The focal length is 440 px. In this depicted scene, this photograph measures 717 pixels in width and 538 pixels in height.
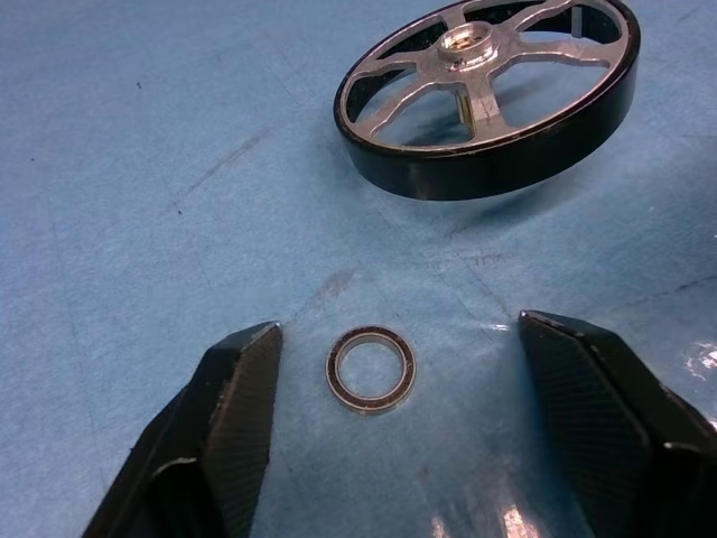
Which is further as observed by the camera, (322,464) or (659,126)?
(659,126)

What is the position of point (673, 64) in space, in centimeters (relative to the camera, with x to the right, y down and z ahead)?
(10.9, -7.3, 15.0)

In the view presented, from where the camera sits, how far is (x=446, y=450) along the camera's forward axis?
0.093 meters

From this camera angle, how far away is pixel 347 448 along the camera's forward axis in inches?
3.79

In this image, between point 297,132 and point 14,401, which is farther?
point 297,132

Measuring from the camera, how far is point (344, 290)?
12.3cm

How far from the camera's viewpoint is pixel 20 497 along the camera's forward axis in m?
0.105

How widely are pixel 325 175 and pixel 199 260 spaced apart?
0.166ft

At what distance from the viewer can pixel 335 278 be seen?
12.7cm

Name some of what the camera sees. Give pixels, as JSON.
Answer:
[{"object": "small bearing ring", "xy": [373, 369]}]

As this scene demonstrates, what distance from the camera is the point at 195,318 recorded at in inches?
4.97

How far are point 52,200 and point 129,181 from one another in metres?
0.029

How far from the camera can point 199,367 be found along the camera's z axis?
77mm

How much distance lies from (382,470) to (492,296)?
5.0cm

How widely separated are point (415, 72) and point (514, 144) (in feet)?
0.173

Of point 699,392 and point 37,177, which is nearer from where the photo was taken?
point 699,392

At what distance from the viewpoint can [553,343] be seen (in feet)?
0.280

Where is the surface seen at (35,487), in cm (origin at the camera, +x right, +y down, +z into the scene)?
(-7.9, 5.2, 10.5)
